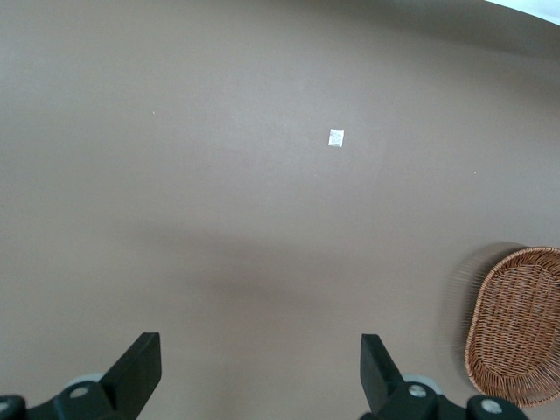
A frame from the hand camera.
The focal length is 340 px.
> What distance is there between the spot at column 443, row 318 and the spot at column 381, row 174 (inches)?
11.9
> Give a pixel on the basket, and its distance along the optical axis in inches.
column 515, row 338, 25.5 inches
